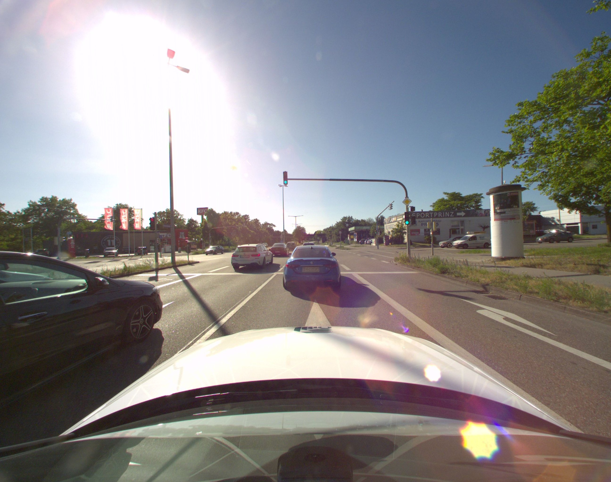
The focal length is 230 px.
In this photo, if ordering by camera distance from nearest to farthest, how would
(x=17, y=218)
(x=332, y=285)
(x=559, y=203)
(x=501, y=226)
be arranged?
(x=332, y=285), (x=501, y=226), (x=559, y=203), (x=17, y=218)

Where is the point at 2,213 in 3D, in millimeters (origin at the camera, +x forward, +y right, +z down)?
(59407, -79971, -6685)

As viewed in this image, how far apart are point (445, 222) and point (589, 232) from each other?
30837mm

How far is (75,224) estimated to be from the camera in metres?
70.1

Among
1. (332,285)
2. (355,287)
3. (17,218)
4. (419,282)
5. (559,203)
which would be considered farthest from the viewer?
(17,218)

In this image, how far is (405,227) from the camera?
43295 millimetres

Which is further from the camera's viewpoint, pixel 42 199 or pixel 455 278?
pixel 42 199

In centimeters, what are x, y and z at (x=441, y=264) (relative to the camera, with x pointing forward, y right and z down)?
(983, 568, 107)

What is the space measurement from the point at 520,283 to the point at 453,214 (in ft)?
148

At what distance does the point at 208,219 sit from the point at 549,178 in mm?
61980

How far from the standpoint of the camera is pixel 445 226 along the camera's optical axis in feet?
148

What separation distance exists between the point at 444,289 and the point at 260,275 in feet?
23.9

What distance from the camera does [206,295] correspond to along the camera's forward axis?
6711mm

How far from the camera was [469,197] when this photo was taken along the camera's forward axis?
65280 millimetres

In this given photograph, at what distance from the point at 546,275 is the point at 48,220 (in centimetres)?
9674

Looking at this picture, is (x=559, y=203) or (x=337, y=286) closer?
(x=337, y=286)

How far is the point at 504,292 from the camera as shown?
21.0 ft

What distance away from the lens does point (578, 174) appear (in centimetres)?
890

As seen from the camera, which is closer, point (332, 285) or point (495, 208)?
point (332, 285)

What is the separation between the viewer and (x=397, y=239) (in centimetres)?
4432

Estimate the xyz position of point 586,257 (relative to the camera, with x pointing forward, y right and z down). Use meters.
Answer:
(9.03, 10.93, 0.70)

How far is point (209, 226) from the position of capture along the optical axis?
60940 mm

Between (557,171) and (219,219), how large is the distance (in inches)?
2504
